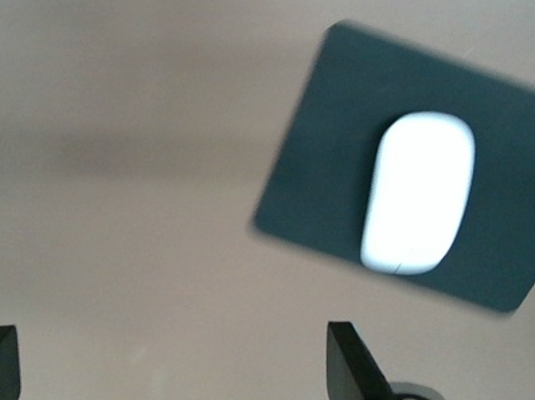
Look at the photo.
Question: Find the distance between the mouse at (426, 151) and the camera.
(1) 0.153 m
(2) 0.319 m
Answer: 2

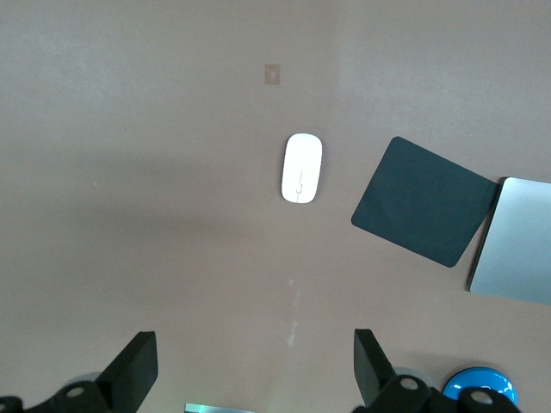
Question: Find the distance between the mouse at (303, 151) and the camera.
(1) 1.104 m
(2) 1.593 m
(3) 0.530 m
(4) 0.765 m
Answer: 3

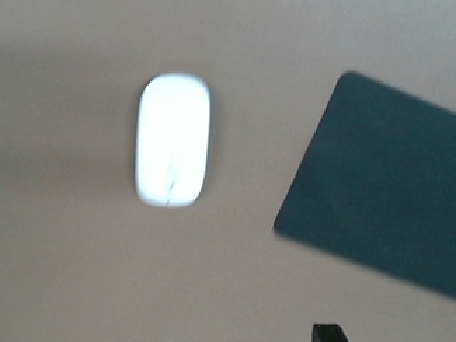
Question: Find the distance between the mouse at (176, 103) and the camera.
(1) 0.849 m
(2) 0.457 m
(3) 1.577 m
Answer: 2

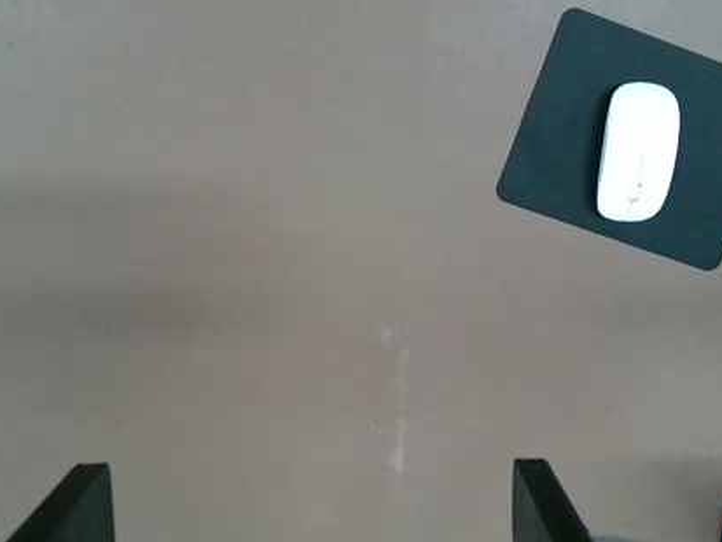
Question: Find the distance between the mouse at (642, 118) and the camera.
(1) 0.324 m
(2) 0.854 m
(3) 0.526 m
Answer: 3

